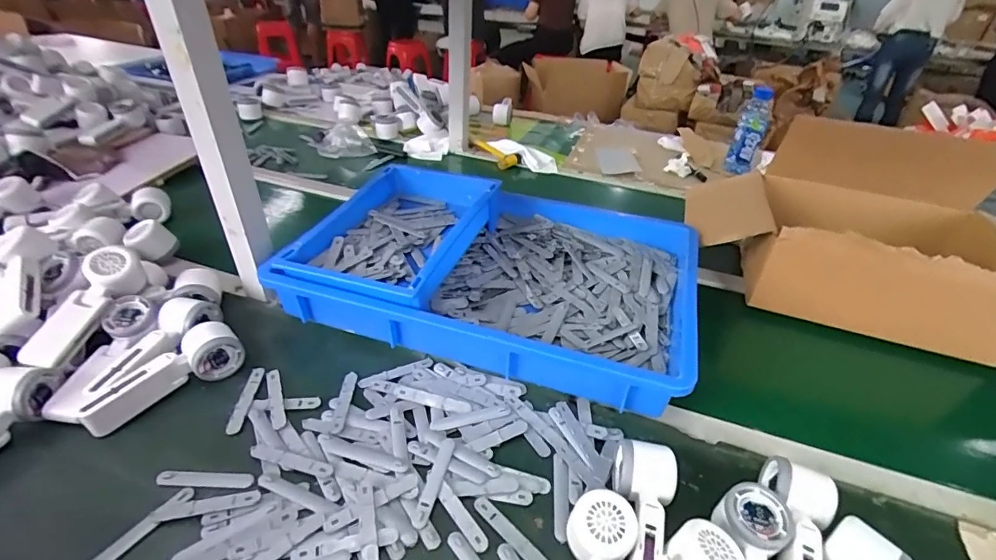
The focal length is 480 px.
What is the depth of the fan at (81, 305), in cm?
62.2
